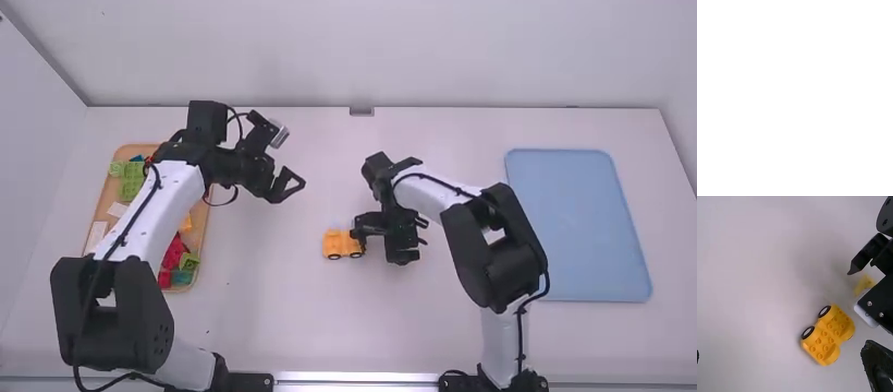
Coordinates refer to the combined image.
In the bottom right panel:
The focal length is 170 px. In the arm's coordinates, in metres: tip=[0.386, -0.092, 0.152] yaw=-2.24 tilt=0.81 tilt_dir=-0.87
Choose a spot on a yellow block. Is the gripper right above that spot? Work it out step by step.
Yellow block: at (864, 285)
Going straight down, the gripper lands at: (753, 348)
Gap right in the picture ≈ 0.205 m
Gap up in the picture ≈ 0.113 m
Picture right, in the arm's axes = (cos(yaw), sin(yaw)) = (cos(-2.24), sin(-2.24)) = (-0.620, -0.784)
Picture up, in the arm's axes = (-sin(yaw), cos(yaw)) = (0.784, -0.620)
Move = gap right × picture right + gap up × picture up = 0.205 × (-0.620, -0.784) + 0.113 × (0.784, -0.620) = (-0.039, -0.231) m
Goal = tip + move = (0.386, -0.092) + (-0.039, -0.231) = (0.347, -0.323) m
Distance to move = √((-0.039)² + (-0.231)²) = 0.234 m
Lined up (within 0.02 m)? 0.234 ≥ 0.02, so no
